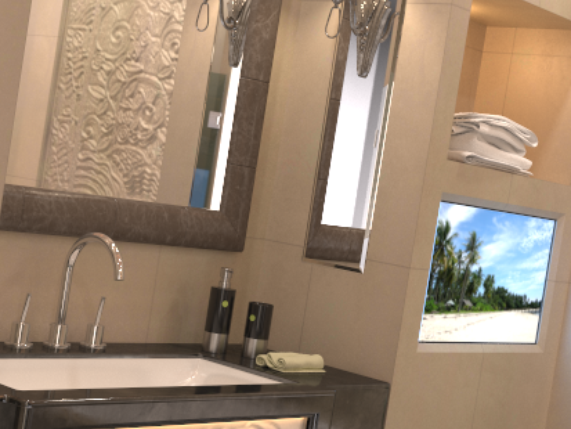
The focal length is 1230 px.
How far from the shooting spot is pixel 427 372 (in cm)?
305

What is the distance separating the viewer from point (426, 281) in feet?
9.82

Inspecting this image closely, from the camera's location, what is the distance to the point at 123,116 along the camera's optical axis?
2.87m

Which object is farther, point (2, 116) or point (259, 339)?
point (259, 339)

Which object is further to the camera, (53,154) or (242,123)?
(242,123)

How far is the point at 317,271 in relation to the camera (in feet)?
10.3

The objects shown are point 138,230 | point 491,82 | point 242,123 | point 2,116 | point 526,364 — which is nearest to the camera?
point 2,116

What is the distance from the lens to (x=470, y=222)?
3130 mm

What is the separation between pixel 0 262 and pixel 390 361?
0.94 m

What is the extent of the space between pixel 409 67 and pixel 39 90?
2.92ft

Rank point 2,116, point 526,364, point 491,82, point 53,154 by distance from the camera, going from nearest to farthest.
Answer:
1. point 2,116
2. point 53,154
3. point 526,364
4. point 491,82

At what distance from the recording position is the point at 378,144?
3033mm

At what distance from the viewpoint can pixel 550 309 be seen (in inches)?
135

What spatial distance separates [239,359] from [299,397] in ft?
1.23

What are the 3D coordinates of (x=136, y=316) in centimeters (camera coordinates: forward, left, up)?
(299, 36, -25)

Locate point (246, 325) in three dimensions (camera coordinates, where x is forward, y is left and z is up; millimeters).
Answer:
(3021, 94, -273)

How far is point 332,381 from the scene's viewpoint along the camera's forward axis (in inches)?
112

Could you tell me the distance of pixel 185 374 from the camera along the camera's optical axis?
116 inches

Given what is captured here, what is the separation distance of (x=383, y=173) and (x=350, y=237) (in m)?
0.18

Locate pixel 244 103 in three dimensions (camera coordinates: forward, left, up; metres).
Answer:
(3.11, 0.10, 0.28)

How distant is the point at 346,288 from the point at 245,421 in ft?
2.00

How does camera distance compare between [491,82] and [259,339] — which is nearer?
[259,339]

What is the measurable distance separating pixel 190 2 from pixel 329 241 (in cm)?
68
